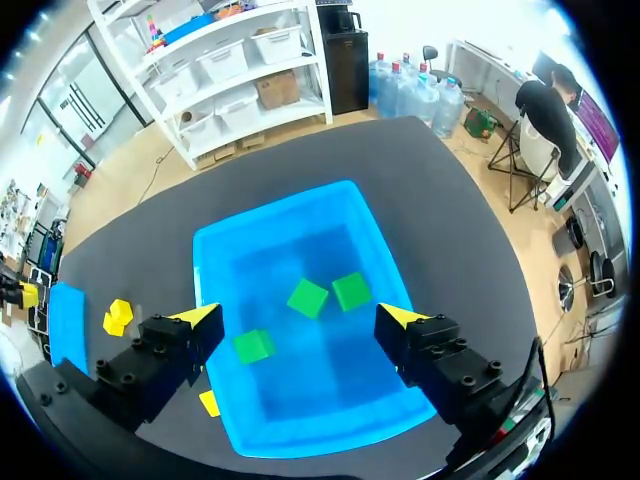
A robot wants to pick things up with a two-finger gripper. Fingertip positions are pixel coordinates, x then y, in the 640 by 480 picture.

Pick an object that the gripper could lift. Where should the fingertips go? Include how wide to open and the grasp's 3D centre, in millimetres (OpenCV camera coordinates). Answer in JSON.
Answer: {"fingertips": [[338, 274], [354, 319]], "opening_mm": 50, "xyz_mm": [39, 63, 205]}

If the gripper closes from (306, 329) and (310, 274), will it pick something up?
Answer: Yes

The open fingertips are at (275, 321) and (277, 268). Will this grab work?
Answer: No

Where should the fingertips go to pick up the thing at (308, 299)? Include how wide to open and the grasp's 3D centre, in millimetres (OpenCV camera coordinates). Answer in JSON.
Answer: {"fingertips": [[296, 333], [325, 269]], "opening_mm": 74, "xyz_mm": [3, 69, 209]}

